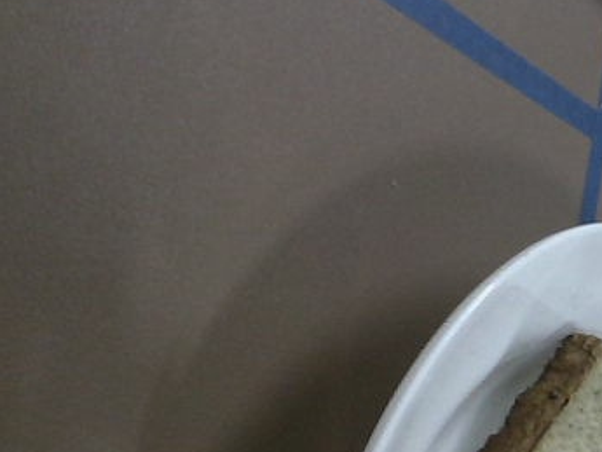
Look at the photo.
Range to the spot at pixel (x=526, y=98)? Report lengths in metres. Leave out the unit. 0.237
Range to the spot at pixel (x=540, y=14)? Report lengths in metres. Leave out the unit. 0.241
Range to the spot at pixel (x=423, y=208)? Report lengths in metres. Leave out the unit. 0.209
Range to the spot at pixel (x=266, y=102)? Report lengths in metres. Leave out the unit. 0.175
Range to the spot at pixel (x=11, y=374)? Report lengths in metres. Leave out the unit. 0.141
